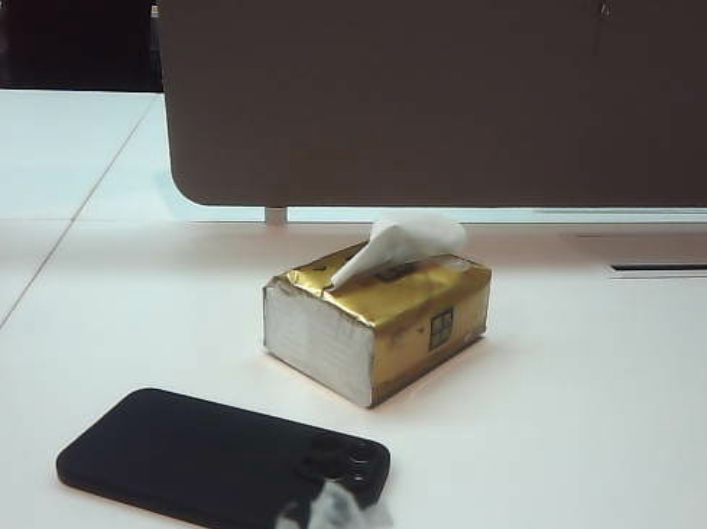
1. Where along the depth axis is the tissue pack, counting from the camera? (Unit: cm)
38.9
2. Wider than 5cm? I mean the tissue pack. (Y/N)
Y.
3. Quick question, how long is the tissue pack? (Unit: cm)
15.8
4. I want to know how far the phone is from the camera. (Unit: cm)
34.2
